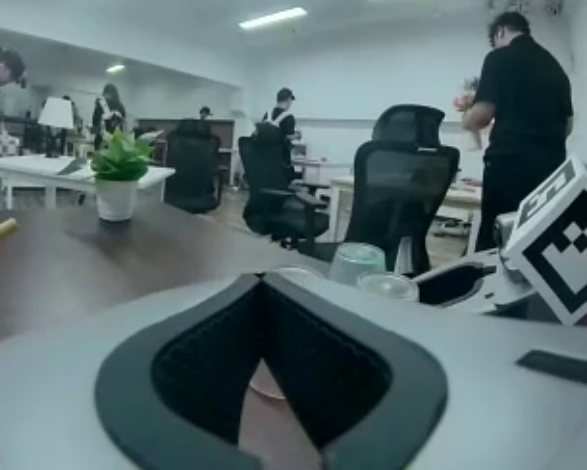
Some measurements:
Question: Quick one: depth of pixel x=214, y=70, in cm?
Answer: Somewhere near 485.5 cm.

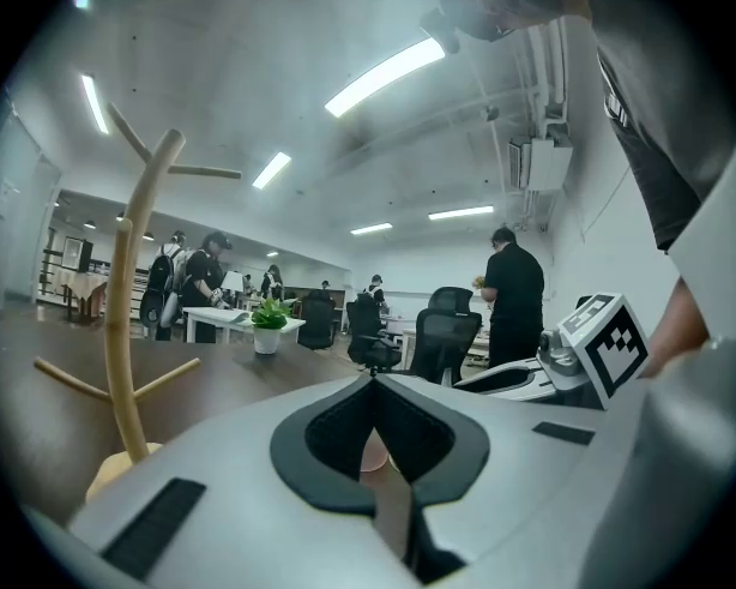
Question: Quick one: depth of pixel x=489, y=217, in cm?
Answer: Somewhere near 364.1 cm.

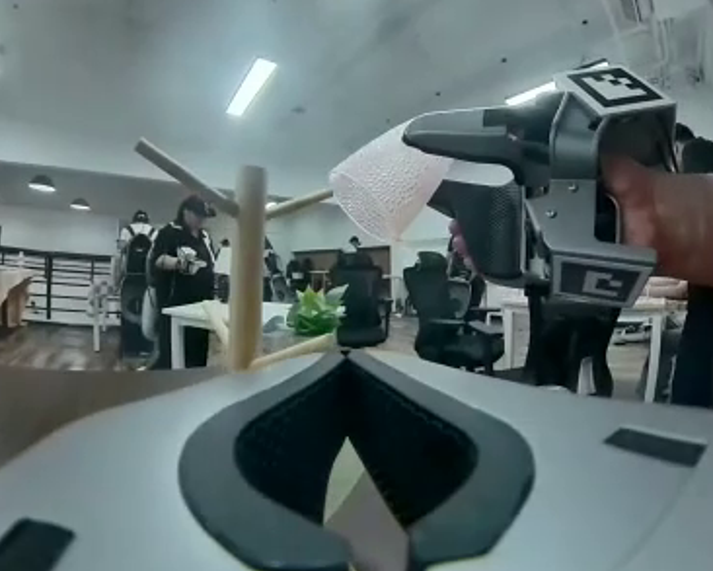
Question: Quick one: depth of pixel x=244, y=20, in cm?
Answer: Somewhere near 214.4 cm.

